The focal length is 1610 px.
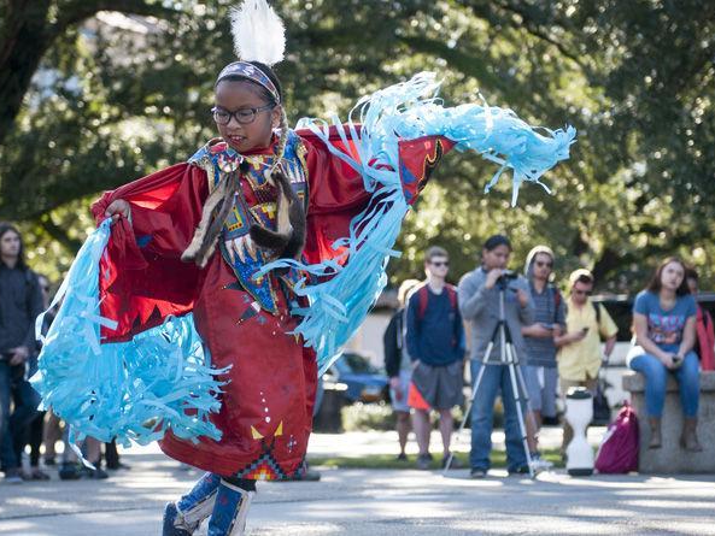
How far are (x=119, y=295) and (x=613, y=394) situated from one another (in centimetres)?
1764

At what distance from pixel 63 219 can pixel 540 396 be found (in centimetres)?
1096

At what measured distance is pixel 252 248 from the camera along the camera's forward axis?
5.88 metres

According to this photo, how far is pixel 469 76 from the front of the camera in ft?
63.8

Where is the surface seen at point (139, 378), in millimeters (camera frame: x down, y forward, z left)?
(402, 5842, 792)

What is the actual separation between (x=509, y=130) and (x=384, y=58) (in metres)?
13.1

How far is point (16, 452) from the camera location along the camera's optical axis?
12.4 m

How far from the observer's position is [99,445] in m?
12.8

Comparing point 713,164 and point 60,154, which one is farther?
point 60,154

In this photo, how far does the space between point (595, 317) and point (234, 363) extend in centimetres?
941

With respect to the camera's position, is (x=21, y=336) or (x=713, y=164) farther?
(x=713, y=164)

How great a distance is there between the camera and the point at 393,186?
20.4 ft

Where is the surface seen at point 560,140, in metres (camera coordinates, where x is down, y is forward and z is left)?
(-0.52, 6.51, -0.82)

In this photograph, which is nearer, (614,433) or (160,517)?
(160,517)

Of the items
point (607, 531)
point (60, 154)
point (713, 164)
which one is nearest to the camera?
point (607, 531)

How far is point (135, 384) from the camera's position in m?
5.80

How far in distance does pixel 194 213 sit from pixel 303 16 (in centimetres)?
1290

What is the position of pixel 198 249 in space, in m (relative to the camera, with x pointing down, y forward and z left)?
(-0.06, 5.79, 0.57)

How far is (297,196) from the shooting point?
5.97 m

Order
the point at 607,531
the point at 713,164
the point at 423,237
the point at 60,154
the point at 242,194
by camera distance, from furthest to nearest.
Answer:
the point at 423,237
the point at 60,154
the point at 713,164
the point at 607,531
the point at 242,194

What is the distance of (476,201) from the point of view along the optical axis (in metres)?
23.2

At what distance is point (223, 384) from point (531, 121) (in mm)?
13622

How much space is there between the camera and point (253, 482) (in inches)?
226
